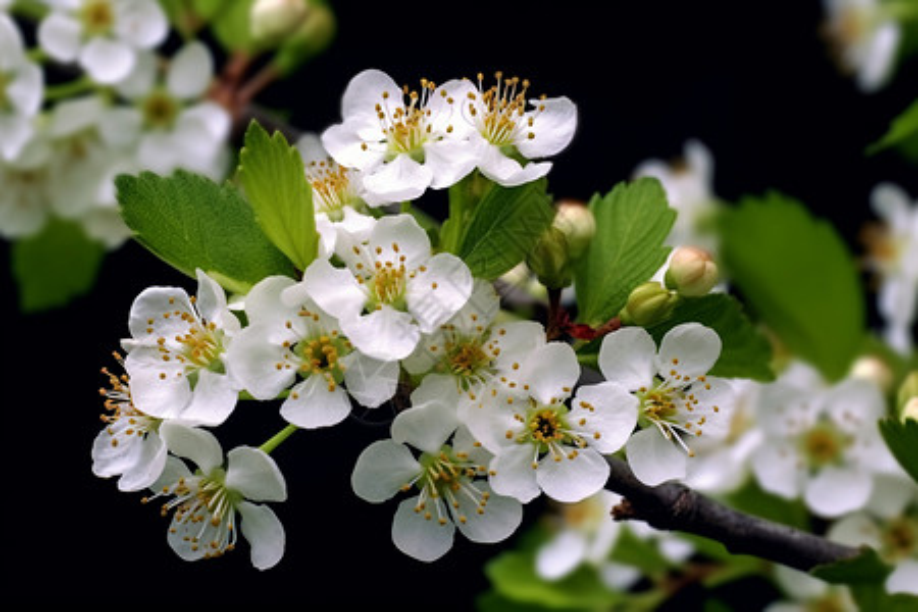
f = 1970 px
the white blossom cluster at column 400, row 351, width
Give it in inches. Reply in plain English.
The width of the white blossom cluster at column 400, row 351 is 2.5 inches.
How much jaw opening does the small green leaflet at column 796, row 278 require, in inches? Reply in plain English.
The small green leaflet at column 796, row 278 is roughly 0.7 inches across.
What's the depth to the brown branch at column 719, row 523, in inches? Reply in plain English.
The camera sees the brown branch at column 719, row 523 at a depth of 8.7 inches.
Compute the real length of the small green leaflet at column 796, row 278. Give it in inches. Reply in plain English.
The longest measurement of the small green leaflet at column 796, row 278 is around 1.2 inches.
